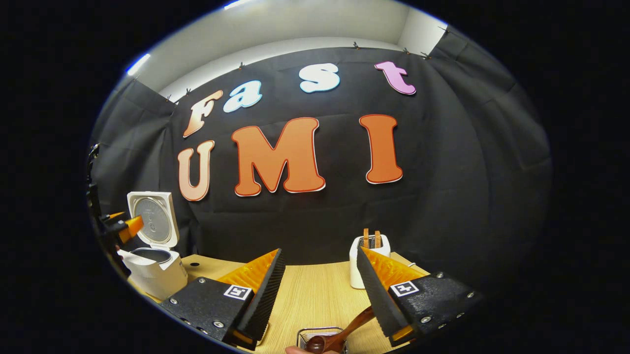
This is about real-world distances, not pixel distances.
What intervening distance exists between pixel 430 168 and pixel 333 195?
440 mm

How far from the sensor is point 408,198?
55.8 centimetres

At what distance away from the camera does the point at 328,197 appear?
570 mm

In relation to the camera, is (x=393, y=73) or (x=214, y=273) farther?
(x=393, y=73)

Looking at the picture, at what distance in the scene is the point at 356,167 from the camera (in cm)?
56.2

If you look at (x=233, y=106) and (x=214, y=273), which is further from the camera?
(x=233, y=106)

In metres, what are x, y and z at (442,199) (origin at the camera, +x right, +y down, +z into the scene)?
(0.520, 0.087, 0.492)

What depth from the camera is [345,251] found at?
1.915 ft

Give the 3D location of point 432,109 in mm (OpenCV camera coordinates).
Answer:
(547, -379, 513)

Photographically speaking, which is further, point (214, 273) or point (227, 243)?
point (227, 243)

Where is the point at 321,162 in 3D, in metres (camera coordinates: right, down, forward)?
(0.016, -0.076, 0.566)

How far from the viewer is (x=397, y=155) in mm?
554

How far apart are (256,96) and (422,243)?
109.7 centimetres

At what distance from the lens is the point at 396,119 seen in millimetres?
552

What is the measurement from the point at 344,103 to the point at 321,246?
67.4 centimetres

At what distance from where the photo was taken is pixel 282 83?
1.968ft

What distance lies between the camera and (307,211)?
57.6cm

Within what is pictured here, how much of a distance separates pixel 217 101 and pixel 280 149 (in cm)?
55.7

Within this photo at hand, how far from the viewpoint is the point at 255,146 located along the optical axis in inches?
22.86

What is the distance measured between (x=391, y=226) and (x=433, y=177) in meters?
0.300

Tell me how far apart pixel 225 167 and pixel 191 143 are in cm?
33.5
